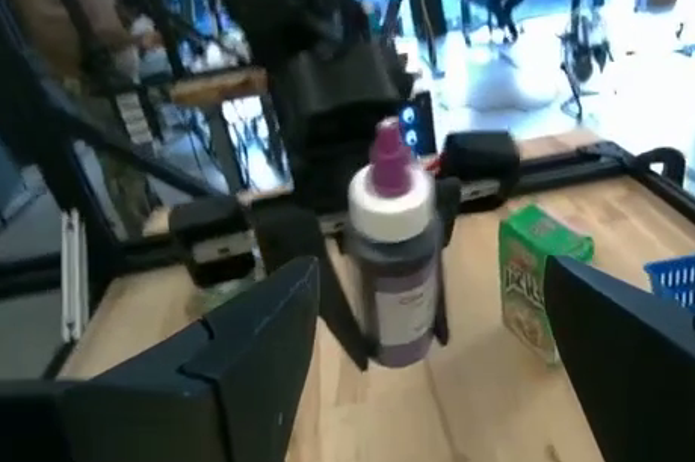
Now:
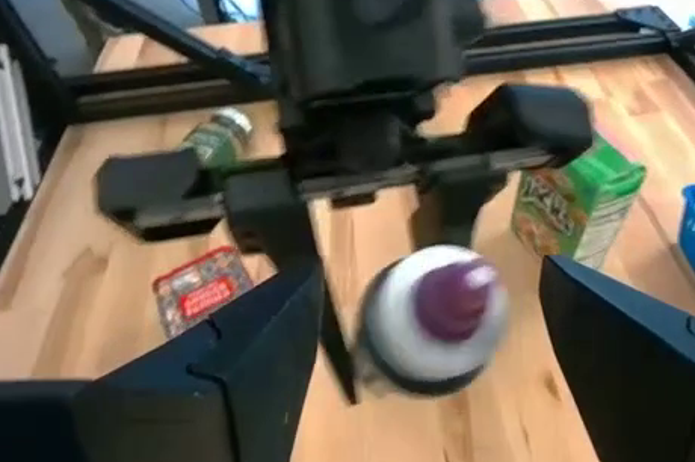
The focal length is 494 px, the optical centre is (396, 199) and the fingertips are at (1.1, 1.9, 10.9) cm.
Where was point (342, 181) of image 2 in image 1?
[341, 214]
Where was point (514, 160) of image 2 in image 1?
[471, 189]
